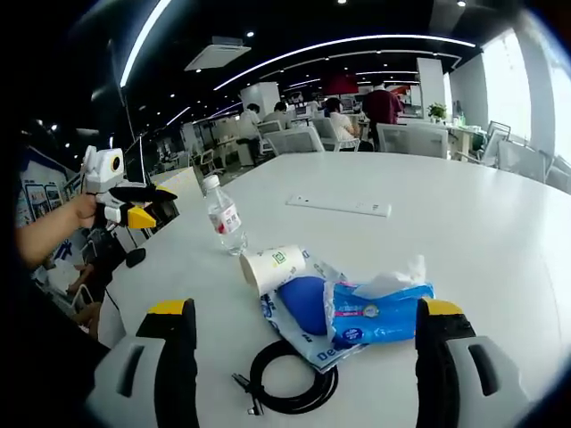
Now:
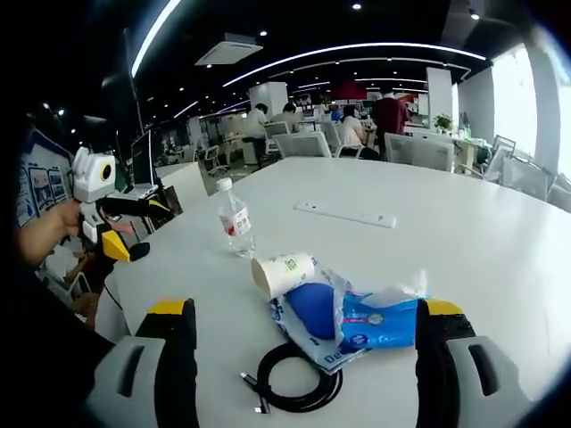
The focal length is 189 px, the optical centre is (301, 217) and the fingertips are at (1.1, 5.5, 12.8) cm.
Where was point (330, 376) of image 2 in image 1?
[324, 374]
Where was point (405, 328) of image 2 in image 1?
[403, 320]
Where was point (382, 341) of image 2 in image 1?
[378, 335]
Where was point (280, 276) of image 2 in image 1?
[268, 271]
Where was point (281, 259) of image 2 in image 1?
[268, 253]
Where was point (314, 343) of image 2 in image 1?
[307, 340]
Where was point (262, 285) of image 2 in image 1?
[251, 281]
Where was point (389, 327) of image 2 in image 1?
[386, 319]
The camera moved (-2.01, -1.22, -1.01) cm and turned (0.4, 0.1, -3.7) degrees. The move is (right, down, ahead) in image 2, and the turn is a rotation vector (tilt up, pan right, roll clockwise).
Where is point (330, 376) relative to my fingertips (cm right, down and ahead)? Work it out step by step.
Same point in image 1: (324, 374)
Lens distortion: too large to triangulate
Depth ≈ 17.0 cm
Right of the camera ≈ 3.6 cm
Down from the camera ≈ 19.8 cm
Offset = (right, down, depth) - fingertips = (3.6, 19.8, 17.0) - (1.1, 5.5, 12.8) = (2.5, 14.3, 4.2) cm
Would closing now pinch that exact spot? no
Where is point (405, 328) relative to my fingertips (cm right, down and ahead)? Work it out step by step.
Same point in image 1: (403, 320)
Lens distortion: too large to triangulate
Depth ≈ 17.9 cm
Right of the camera ≈ 13.0 cm
Down from the camera ≈ 13.9 cm
Offset = (right, down, depth) - fingertips = (13.0, 13.9, 17.9) - (1.1, 5.5, 12.8) = (11.9, 8.4, 5.1) cm
Would closing now pinch that exact spot? no
